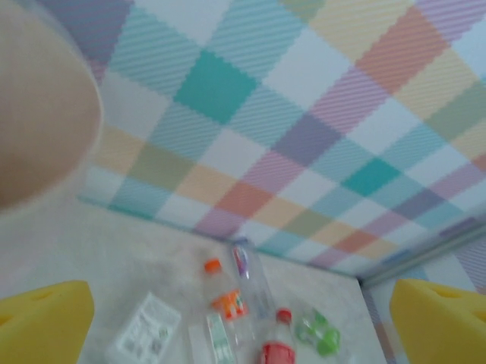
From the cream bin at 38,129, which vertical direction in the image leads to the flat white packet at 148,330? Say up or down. down
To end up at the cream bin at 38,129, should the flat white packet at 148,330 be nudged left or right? left
